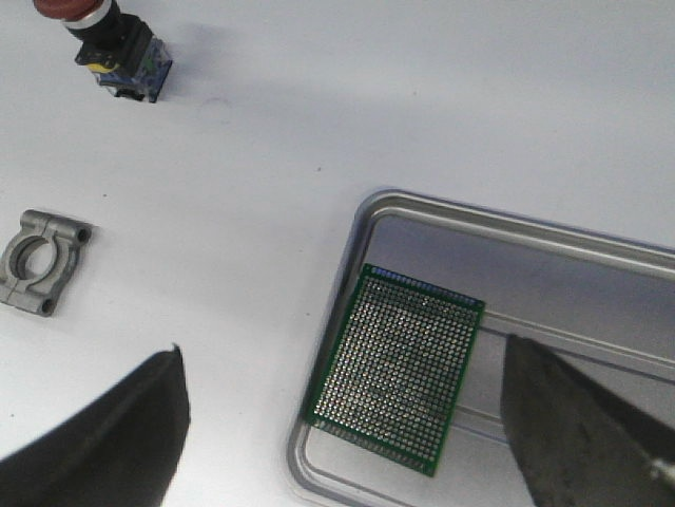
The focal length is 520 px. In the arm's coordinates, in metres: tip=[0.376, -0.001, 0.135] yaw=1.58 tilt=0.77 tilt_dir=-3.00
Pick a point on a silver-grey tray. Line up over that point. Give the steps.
Silver-grey tray: at (584, 293)
Spot straight below the gripper: (385, 422)
Gap right in the image ≈ 0.095 m
Gap up in the image ≈ 0.054 m
Image right, in the arm's axes = (cos(yaw), sin(yaw)) = (cos(1.58), sin(1.58)) = (-0.009, 1.000)
Image up, in the arm's axes = (-sin(yaw), cos(yaw)) = (-1.000, -0.009)
Move = gap right · image right + gap up · image up = 0.095 · (-0.009, 1.000) + 0.054 · (-1.000, -0.009) = (-0.055, 0.095) m
Goal = tip + move = (0.376, -0.001) + (-0.055, 0.095) = (0.321, 0.094) m
Length of the move = √((-0.055)² + 0.095²) = 0.110 m
Already lined up (within 0.02 m)? 0.110 ≥ 0.02, so no
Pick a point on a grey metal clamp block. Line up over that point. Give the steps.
Grey metal clamp block: at (26, 290)
Spot straight below the gripper: (385, 422)
Gap right in the image ≈ -0.182 m
Gap up in the image ≈ 0.071 m
Image right, in the arm's axes = (cos(yaw), sin(yaw)) = (cos(1.58), sin(1.58)) = (-0.009, 1.000)
Image up, in the arm's axes = (-sin(yaw), cos(yaw)) = (-1.000, -0.009)
Move = gap right · image right + gap up · image up = -0.182 · (-0.009, 1.000) + 0.071 · (-1.000, -0.009) = (-0.069, -0.183) m
Goal = tip + move = (0.376, -0.001) + (-0.069, -0.183) = (0.307, -0.184) m
Length of the move = √((-0.069)² + (-0.183)²) = 0.196 m
Already lined up (within 0.02 m)? 0.196 ≥ 0.02, so no
